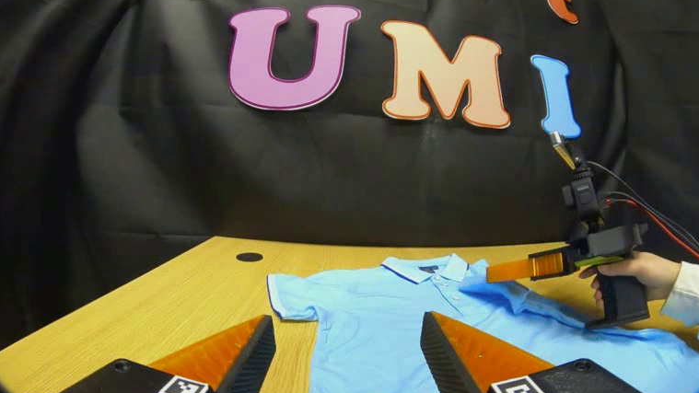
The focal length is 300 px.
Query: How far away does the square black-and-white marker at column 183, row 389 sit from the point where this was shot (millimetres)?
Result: 61 mm
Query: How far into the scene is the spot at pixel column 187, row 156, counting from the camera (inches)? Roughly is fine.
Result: 25 in
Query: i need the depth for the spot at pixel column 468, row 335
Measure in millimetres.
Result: 114 mm
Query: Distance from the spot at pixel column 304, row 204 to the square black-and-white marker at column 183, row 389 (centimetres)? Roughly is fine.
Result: 60 cm
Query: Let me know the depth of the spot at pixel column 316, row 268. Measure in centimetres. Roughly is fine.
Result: 51 cm
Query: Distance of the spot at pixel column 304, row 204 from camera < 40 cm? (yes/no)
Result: no
